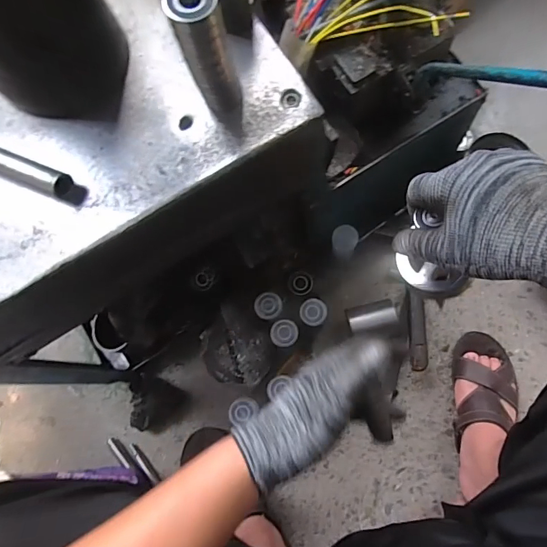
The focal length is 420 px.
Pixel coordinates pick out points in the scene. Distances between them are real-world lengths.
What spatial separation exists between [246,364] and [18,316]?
1.253 feet

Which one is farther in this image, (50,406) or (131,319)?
(50,406)

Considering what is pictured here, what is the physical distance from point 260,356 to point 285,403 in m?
0.434

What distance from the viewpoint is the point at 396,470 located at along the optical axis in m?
0.712

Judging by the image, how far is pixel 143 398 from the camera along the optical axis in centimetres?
77.4

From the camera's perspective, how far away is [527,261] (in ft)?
0.842

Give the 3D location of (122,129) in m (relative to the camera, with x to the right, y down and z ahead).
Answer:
(-0.141, -0.137, 0.434)

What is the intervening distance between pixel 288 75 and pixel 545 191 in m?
0.272

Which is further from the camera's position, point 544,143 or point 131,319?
point 544,143

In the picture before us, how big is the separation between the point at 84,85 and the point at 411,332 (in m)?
0.584

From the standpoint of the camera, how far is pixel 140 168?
417 millimetres

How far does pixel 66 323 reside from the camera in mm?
501

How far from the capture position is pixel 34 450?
2.655 ft

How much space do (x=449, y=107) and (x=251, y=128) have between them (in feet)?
1.140

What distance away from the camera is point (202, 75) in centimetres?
38.4

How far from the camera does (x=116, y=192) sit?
16.44 inches

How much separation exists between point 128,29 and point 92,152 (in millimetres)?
139

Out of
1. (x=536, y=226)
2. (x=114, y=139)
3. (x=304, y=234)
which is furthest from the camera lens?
(x=304, y=234)

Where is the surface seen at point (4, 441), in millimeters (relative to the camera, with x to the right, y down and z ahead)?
(-468, 300, 819)

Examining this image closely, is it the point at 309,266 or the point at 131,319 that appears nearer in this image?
the point at 131,319

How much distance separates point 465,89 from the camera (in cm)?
59.5

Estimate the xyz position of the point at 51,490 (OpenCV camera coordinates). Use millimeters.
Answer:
(-176, 177, 368)

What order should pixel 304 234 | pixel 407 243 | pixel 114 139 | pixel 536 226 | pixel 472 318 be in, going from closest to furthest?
pixel 536 226 < pixel 407 243 < pixel 114 139 < pixel 304 234 < pixel 472 318
